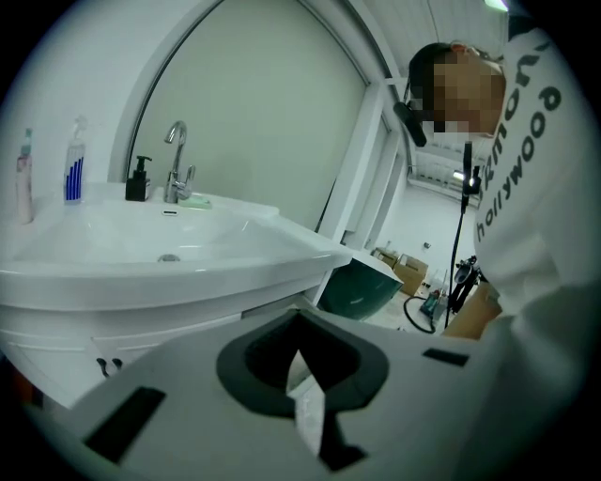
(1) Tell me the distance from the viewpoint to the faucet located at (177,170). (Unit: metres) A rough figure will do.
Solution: 0.4 m
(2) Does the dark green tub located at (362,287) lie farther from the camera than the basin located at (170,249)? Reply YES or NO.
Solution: YES
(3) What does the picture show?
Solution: A fisheye view of a white sink with a faucet, bottles and a mirror, beside a person in a white top with dark lettering whose face is pixelated.
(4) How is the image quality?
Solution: It is somewhat soft, with a greenish tint, fisheye distortion and dark corners.
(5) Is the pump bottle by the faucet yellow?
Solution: No, it's black.
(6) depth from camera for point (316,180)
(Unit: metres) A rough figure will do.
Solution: 1.2 m
